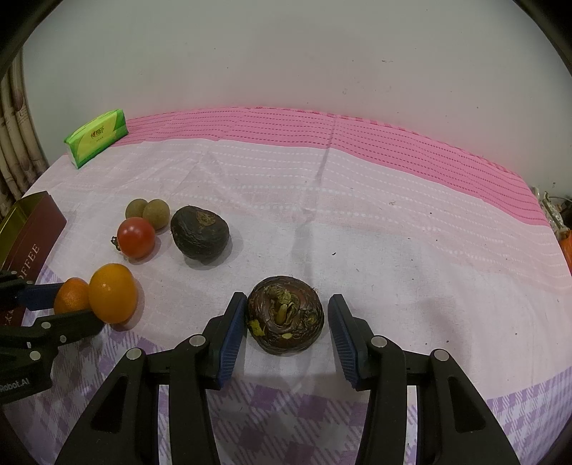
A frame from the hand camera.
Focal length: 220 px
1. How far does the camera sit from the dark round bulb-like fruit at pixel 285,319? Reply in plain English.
About 3.8 inches from the camera.
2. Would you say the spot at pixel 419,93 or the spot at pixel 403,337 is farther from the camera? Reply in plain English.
The spot at pixel 419,93 is further.
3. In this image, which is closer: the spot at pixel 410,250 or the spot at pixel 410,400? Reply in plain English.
The spot at pixel 410,400 is nearer the lens.
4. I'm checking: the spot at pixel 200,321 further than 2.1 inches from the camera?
yes
